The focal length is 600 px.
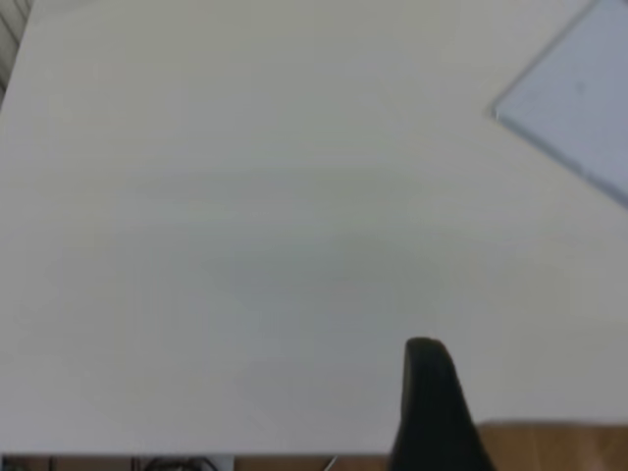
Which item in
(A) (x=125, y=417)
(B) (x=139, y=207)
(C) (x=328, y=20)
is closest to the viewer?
(A) (x=125, y=417)

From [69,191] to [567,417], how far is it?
46.6 cm

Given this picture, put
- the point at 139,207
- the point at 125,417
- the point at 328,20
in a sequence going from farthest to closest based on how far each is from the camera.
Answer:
the point at 328,20
the point at 139,207
the point at 125,417

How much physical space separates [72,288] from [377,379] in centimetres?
26.7

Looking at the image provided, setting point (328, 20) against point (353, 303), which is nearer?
point (353, 303)

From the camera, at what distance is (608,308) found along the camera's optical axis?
1.662 feet

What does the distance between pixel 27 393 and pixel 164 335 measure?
0.363 feet

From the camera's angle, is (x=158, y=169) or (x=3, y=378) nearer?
(x=3, y=378)

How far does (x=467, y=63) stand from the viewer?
618 mm

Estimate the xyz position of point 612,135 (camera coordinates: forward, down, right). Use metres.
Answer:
(0.578, -0.102, 0.278)

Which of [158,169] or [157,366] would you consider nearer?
[157,366]

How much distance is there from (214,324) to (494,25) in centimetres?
42.7

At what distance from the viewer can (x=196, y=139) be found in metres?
0.58

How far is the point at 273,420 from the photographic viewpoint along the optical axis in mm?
464

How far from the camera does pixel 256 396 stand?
47.2 cm

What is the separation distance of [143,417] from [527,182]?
1.278 ft

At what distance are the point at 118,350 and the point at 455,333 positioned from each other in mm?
275

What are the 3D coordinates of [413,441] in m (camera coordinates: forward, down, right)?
(0.088, 0.029, 0.013)

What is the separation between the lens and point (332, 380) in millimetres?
479

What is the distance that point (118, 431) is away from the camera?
46.0 centimetres

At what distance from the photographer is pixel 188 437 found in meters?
0.46

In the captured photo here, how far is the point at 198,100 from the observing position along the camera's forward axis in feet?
1.97

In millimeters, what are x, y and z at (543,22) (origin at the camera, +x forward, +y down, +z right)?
(641, -233, 235)
